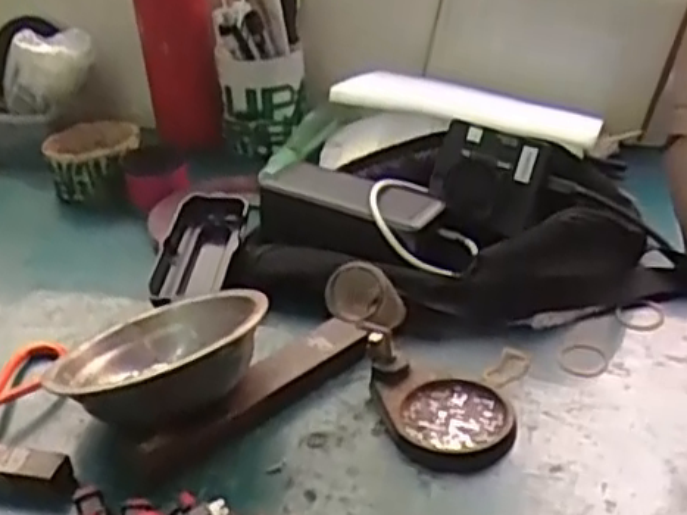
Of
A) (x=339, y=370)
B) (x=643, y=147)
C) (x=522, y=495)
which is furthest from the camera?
(x=643, y=147)

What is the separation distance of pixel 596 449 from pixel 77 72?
1.929 feet

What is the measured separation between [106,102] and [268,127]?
8.18 inches

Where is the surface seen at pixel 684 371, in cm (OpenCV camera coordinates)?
(20.2, 6.7, 51.9)

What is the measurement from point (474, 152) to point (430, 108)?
55mm

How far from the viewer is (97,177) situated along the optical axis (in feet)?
2.453

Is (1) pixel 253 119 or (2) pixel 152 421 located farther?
(1) pixel 253 119

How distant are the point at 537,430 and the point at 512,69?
45.4 centimetres

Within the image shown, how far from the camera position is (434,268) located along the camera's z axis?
1.933 feet

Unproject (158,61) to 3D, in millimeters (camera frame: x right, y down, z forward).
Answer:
(-167, -177, 796)

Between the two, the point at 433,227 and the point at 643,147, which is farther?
the point at 643,147

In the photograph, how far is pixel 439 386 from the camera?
515 millimetres

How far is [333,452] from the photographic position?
48.2 cm

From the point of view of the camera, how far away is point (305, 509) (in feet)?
1.478

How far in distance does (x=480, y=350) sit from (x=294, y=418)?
0.124m

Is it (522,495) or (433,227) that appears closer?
(522,495)

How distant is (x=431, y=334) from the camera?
0.569 meters

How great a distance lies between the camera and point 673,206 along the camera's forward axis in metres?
0.759

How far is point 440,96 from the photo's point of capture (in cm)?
67.4

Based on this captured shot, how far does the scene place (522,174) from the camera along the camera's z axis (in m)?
0.628

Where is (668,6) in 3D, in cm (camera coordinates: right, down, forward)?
(26.3, -20.3, 70.8)

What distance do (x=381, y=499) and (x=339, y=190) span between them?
0.817ft

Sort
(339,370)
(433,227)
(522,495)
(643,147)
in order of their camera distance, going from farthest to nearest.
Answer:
(643,147), (433,227), (339,370), (522,495)
